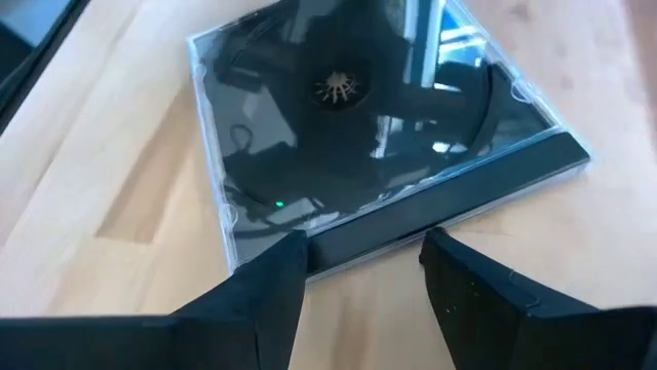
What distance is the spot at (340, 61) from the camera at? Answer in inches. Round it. 6 inches
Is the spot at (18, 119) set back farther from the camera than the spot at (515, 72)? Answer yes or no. yes
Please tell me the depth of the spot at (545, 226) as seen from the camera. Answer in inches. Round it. 4 inches
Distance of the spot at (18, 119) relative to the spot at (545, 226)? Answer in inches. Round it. 11 inches
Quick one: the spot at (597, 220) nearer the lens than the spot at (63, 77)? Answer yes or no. yes
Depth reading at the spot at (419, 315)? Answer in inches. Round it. 4 inches
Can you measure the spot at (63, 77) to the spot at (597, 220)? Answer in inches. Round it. 11 inches
